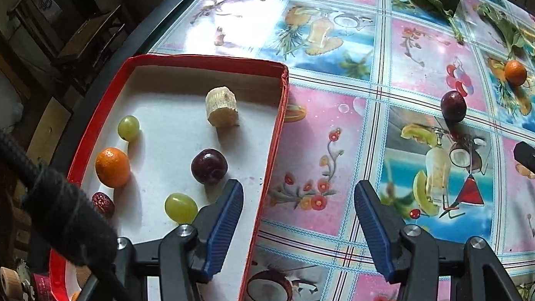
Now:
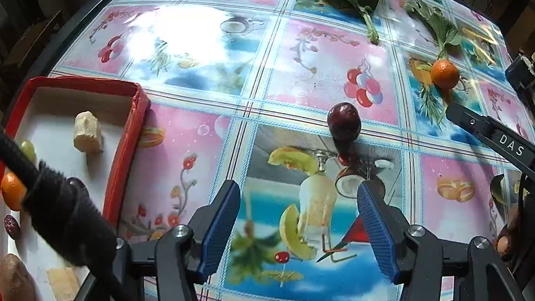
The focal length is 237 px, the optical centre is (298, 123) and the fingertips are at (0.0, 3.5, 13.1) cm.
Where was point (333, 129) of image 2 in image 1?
[446, 112]
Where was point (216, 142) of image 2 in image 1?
[356, 118]
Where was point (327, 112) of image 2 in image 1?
[440, 99]
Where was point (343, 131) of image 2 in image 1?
[455, 113]
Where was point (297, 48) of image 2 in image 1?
[405, 44]
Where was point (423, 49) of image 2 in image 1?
[496, 50]
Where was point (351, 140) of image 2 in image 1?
[458, 121]
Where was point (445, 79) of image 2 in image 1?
[515, 77]
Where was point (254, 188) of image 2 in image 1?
[392, 157]
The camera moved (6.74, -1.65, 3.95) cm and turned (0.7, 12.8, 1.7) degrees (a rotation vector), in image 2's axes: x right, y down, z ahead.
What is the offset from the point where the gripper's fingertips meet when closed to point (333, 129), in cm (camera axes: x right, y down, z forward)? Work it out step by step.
Match in image 1: (446, 112)
Lens distortion: too large to triangulate
Depth ≈ 17.8 cm
Right of the camera = (x − centre x) × depth ÷ focal length = (333 − 298) × 17.8 ÷ 237 = 2.6 cm
Down from the camera = (y − centre y) × depth ÷ focal length = (129 − 123) × 17.8 ÷ 237 = 0.5 cm
Offset = (right, down, depth) − fingertips = (2.6, 0.5, 17.8) − (0.0, 3.5, 13.1) = (2.6, -3.0, 4.7) cm
Is that point where the fingertips would close? no
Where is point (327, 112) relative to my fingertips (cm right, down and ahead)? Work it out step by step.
Match in image 1: (440, 99)
Lens distortion: too large to triangulate
Depth ≈ 20.1 cm
Right of the camera = (x − centre x) × depth ÷ focal length = (327 − 298) × 20.1 ÷ 237 = 2.5 cm
Down from the camera = (y − centre y) × depth ÷ focal length = (112 − 123) × 20.1 ÷ 237 = -0.9 cm
Offset = (right, down, depth) − fingertips = (2.5, -0.9, 20.1) − (0.0, 3.5, 13.1) = (2.5, -4.4, 7.0) cm
Is that point where the fingertips would close? no
